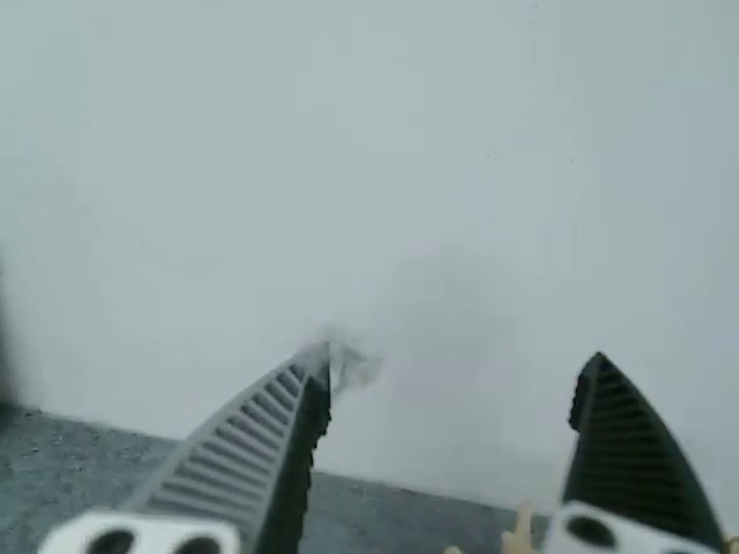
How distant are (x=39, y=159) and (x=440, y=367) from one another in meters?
0.299

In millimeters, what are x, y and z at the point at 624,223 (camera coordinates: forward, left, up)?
(315, -154, 33)

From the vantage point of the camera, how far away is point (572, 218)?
0.317 metres

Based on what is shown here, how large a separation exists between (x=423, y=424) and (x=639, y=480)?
335mm

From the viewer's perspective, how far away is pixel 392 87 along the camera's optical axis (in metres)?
0.292

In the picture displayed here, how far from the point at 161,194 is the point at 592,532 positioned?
1.057 ft

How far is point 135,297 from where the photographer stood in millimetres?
373

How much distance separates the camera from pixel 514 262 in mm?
335

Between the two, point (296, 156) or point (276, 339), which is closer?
point (296, 156)

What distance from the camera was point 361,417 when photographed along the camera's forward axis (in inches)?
16.06

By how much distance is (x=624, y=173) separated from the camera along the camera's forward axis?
301mm

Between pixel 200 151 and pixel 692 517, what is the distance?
30.7 centimetres

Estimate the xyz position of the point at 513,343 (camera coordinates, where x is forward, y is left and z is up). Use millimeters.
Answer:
(363, -101, -45)

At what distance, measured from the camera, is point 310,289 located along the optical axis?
14.06 inches

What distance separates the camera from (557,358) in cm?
36.5

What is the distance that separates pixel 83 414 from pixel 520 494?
0.368 m

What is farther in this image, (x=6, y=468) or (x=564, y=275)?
(x=6, y=468)

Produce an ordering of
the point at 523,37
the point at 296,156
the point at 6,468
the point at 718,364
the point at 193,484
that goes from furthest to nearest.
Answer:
the point at 6,468 → the point at 718,364 → the point at 296,156 → the point at 523,37 → the point at 193,484

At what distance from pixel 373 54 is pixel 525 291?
0.175 m

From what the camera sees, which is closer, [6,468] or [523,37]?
[523,37]

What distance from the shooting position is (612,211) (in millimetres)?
312

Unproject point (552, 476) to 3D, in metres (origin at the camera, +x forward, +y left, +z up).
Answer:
(0.416, -0.147, -0.157)

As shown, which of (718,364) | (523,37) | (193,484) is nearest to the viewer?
(193,484)
